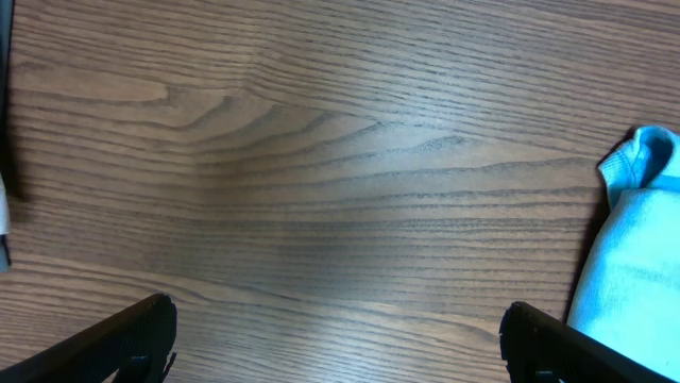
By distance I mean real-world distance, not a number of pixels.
the spot at pixel (421, 171) to the spot at pixel (643, 254) dist - 145 mm
the spot at pixel (104, 143) distance from the spot at pixel (237, 317) - 141 mm
the spot at pixel (119, 298) z distance from camera - 231 mm
direct distance the spot at pixel (322, 35)–the spot at pixel (119, 298) - 217 mm
